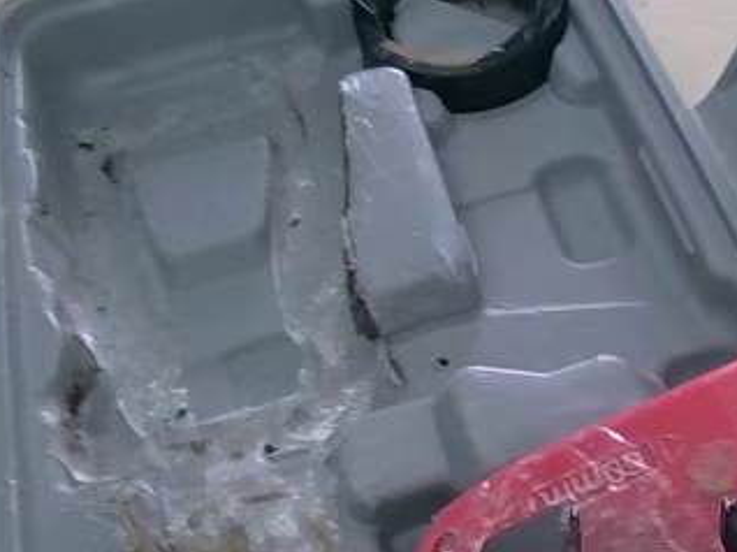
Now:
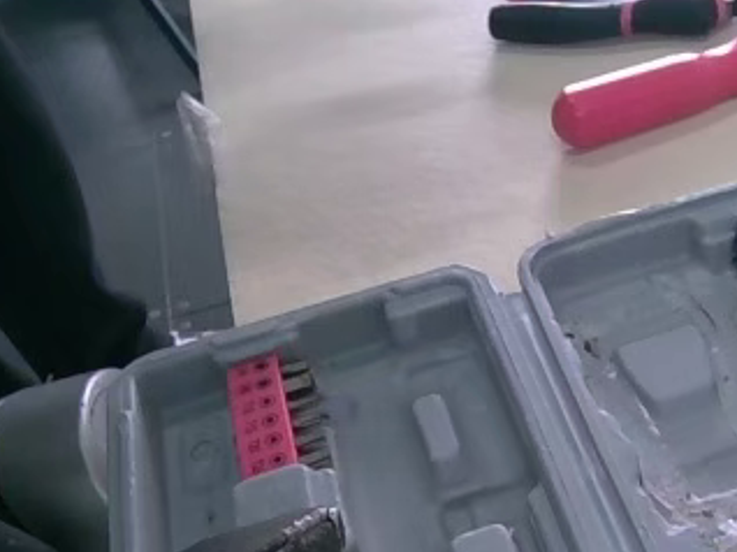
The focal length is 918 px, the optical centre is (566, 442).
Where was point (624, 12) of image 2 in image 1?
out of view
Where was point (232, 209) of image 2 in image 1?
out of view
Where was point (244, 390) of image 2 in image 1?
out of view
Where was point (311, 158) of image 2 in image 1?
out of view
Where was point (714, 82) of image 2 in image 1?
out of view
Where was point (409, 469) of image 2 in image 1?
out of view
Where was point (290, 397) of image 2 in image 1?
out of view
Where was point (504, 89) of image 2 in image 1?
out of view
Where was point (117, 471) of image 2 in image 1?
out of view
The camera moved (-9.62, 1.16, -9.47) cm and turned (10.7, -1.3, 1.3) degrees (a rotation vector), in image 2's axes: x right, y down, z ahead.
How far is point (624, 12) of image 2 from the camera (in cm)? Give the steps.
In image 1: out of view, so can't triangulate
Estimated depth: about 39.5 cm
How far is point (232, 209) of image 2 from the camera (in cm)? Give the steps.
In image 1: out of view, so can't triangulate
Estimated depth: about 35.0 cm
